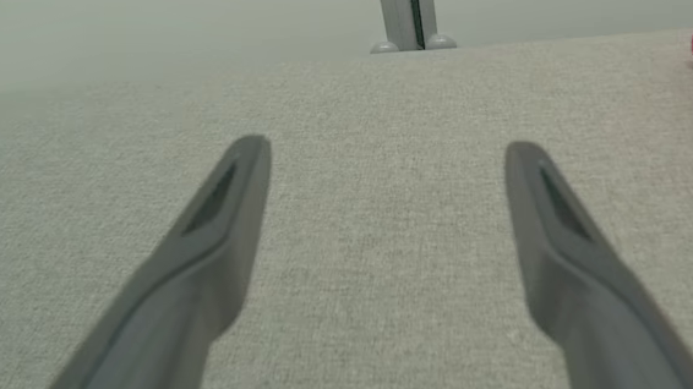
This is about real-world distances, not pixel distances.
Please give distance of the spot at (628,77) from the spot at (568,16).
14.2 inches
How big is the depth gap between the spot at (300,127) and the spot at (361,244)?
3.5 inches
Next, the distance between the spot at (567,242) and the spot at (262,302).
7.1 inches
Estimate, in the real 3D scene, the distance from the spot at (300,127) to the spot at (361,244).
4.4 inches
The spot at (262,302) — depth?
9.7 inches
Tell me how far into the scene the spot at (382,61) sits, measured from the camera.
16.6 inches
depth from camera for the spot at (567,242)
3.3 inches
